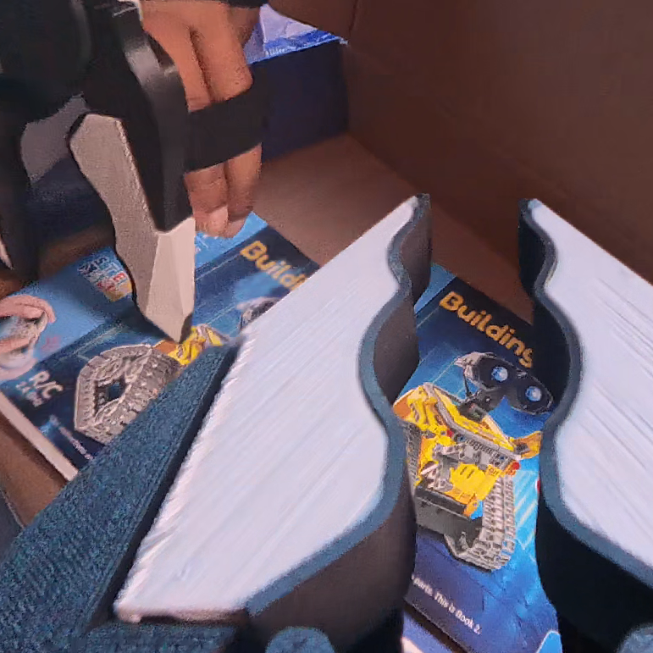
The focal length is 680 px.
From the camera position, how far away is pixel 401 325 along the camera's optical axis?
0.333 feet

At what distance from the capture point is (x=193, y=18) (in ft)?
0.802

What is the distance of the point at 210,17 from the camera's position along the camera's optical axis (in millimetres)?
247

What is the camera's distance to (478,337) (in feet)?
0.939

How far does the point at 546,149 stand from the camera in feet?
0.908

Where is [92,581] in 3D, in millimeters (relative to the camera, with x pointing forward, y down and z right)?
(73, 24, -21)

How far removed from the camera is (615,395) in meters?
0.081

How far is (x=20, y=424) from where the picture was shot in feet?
0.894

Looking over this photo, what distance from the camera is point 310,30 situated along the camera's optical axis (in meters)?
0.443

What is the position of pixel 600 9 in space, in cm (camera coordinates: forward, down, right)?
(22.9, -11.7, 10.1)

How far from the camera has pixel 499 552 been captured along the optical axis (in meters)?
0.227
